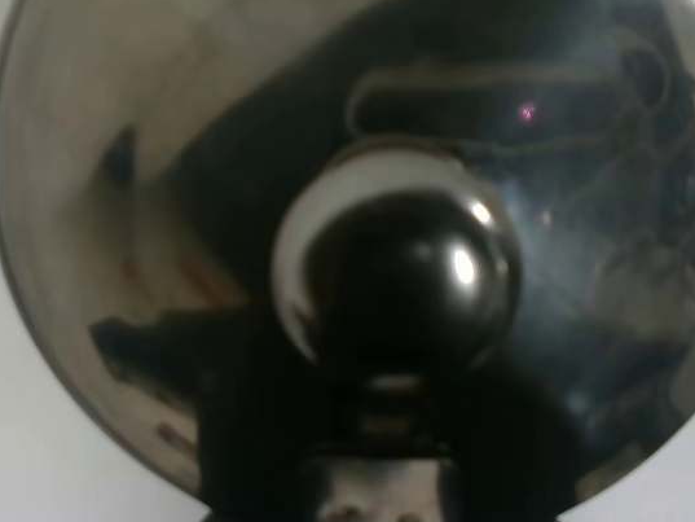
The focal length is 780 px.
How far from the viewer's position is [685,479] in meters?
0.256

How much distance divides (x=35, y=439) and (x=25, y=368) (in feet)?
0.080

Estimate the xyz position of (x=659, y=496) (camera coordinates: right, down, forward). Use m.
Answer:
(0.100, 0.075, 0.258)

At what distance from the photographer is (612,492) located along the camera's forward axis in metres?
0.260

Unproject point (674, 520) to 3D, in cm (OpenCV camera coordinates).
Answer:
(10.5, 8.3, 25.8)

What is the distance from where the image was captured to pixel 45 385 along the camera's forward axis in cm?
26.3

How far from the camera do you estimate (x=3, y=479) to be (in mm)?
268

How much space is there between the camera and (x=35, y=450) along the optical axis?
0.266 meters

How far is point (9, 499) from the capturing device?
0.269 meters

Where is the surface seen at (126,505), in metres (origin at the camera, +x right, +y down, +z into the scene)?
(-0.074, 0.081, 0.267)

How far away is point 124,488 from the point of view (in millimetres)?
266

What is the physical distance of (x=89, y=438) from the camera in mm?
265

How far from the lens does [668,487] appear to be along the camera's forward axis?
10.12 inches
